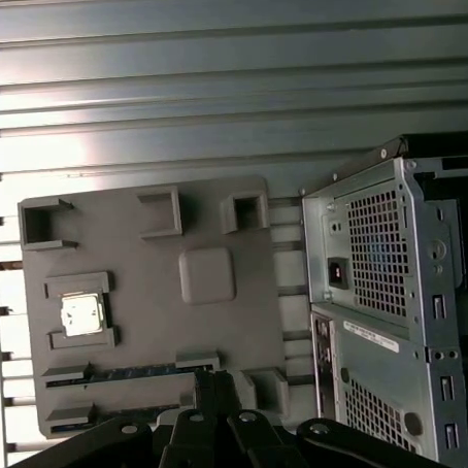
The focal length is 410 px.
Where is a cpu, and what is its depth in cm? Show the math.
Pixel: (81, 313)
Edge pixels: (60, 316), (103, 311)
Size in pixels = sqrt((103 - 60)^2 + (316 - 311)^2) = 43 px
Physical size ≈ 3.6 cm
Distance = focal length * physical size / size in pixels = 410 * 3.6 / 43 = 34.3 cm
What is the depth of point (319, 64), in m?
0.372
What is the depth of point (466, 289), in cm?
19.4
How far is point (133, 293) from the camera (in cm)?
35.4
